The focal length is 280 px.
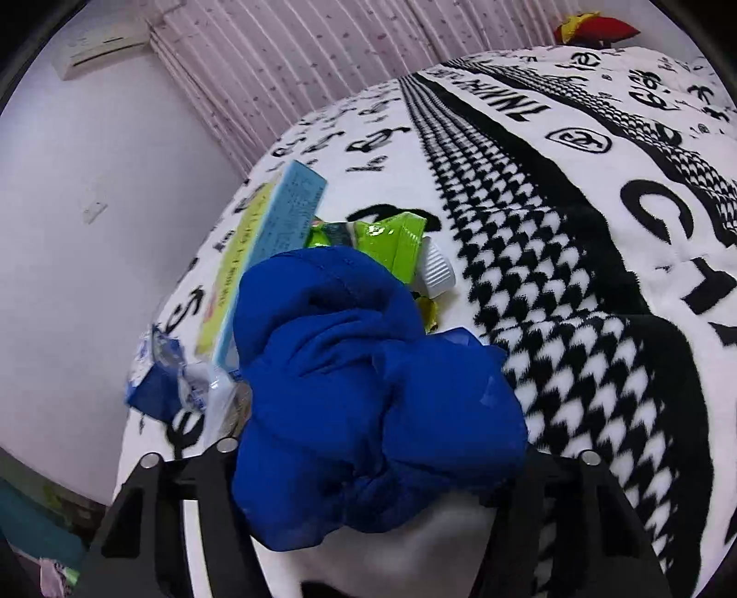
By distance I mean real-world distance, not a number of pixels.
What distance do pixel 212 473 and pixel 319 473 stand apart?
3.2 cm

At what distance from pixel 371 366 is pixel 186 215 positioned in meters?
1.929

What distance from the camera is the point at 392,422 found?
6.7 cm

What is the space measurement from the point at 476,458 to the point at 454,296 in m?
0.103

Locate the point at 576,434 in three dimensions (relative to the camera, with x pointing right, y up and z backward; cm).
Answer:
(7.9, -4.4, -8.0)

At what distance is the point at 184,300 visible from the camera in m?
0.357

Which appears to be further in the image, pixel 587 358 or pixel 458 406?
pixel 587 358

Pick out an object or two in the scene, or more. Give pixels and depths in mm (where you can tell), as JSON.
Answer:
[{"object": "white ribbed cap", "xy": [435, 269], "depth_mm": 138}, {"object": "blue cloth wad", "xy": [369, 396], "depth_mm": 72}, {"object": "yellow-and-blue flat box", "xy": [261, 255]}, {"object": "lime-green wrapper", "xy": [387, 239], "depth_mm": 131}, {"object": "bed blanket", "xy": [576, 258], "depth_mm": 123}]

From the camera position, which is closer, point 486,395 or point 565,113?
point 486,395

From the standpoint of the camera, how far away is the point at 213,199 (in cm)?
167.6

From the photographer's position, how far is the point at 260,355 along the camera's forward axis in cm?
9.0

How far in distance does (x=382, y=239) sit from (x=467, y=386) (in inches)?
3.46

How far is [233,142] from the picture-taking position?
1.729 metres

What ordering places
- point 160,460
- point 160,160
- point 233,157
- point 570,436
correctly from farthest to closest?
point 233,157 > point 160,160 > point 570,436 > point 160,460

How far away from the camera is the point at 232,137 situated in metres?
1.695

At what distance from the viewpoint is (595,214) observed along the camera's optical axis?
0.128 m

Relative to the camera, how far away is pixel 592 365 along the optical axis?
91 millimetres

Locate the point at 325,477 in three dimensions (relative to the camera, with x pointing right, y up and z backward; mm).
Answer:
(-12, -40, -64)
